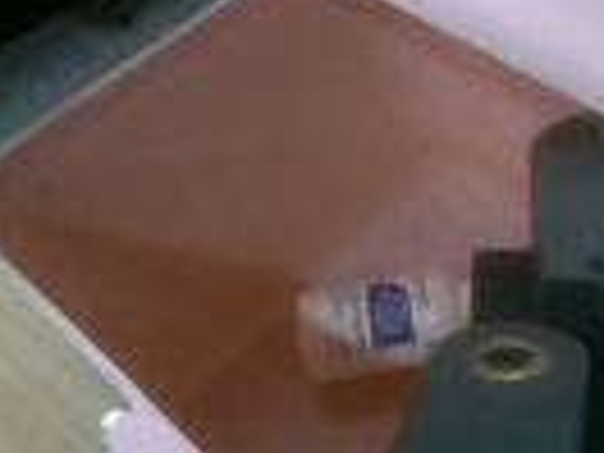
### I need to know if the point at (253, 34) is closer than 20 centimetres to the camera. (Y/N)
N.

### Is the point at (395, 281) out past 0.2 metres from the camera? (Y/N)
Y.

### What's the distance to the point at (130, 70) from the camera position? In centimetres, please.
Estimated at 28.1 centimetres.

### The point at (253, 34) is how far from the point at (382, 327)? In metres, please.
It's about 0.101 metres.

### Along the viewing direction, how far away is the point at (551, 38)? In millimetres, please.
Around 86 millimetres.

